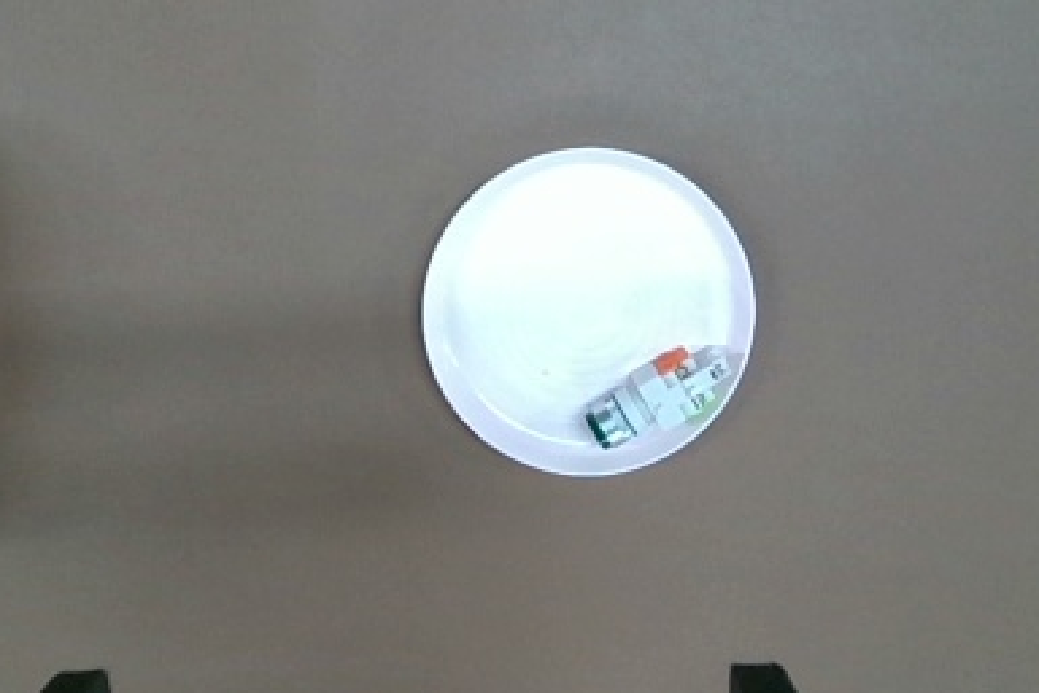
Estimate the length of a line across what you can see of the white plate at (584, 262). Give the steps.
Real size ≈ 18.4 cm
Opposite edges: (425, 312), (754, 312)
Size in pixels = 754 - 425 = 329 px
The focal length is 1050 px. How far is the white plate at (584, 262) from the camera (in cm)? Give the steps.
Depth = focal length · real size / size in pixels = 1050 · 18.4 / 329 = 58.7 cm
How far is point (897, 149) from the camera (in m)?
0.579
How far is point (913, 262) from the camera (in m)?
0.587
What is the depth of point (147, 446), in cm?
61.9
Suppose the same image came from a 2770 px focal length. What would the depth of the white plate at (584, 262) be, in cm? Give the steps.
Depth = focal length · real size / size in pixels = 2770 · 18.4 / 329 = 154.9 cm
